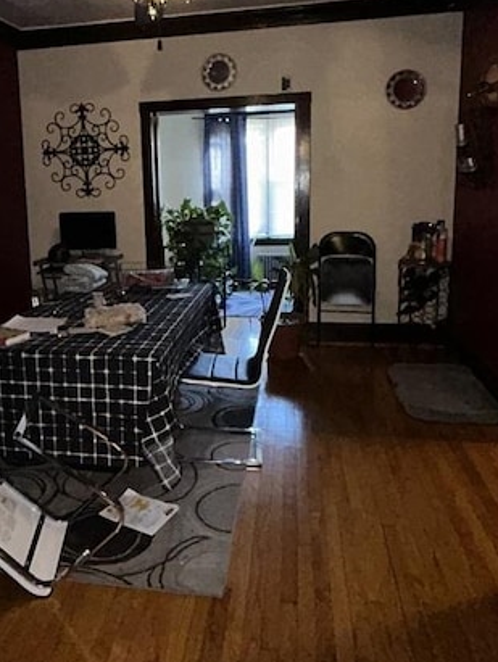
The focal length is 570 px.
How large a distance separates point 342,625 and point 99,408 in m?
1.20

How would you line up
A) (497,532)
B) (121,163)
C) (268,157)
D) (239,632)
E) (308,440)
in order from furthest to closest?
1. (268,157)
2. (121,163)
3. (308,440)
4. (497,532)
5. (239,632)

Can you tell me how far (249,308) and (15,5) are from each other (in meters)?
3.47

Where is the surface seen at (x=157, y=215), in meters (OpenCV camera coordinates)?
(-0.84, -1.06, 4.97)

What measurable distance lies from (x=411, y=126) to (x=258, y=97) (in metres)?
1.23

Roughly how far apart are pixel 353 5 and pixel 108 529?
4067 millimetres

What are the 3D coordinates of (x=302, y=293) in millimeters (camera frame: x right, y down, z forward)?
(378, -312, 4418)

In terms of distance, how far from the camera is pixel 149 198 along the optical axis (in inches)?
192

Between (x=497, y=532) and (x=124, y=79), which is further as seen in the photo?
(x=124, y=79)

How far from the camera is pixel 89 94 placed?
467cm

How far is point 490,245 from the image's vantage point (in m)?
3.87

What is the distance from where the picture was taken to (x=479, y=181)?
396 centimetres

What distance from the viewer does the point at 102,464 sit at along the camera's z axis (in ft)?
8.55

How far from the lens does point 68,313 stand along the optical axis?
3.00 metres

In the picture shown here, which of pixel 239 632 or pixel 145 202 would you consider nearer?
pixel 239 632

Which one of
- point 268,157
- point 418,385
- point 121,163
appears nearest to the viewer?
point 418,385

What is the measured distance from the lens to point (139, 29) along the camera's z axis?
14.6 feet

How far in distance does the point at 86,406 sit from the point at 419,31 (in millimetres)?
3819

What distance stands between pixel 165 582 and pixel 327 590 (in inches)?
22.1

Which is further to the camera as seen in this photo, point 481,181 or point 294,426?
point 481,181

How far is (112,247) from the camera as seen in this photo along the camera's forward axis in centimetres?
502

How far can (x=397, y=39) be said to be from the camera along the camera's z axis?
172 inches

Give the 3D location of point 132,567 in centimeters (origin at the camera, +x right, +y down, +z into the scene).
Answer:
(-44, 84, 215)
